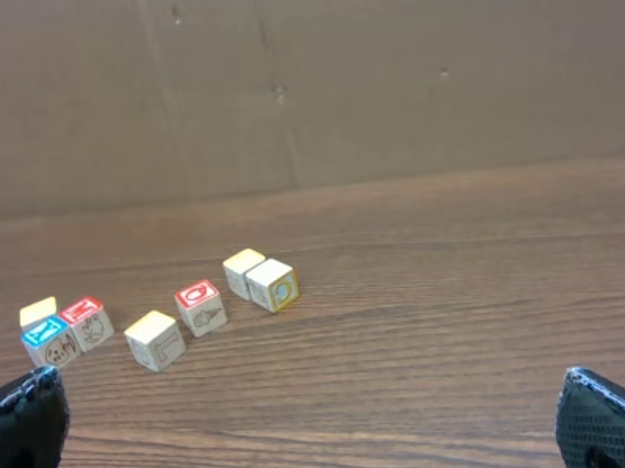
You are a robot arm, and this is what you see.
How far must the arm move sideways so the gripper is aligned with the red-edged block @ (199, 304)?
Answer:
Left 9.1 centimeters.
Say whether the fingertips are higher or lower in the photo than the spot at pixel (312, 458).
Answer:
Higher.
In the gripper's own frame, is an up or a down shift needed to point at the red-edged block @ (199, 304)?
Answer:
Down.
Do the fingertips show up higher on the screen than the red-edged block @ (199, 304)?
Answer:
No.
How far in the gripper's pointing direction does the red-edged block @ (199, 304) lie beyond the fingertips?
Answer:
27.2 centimeters.
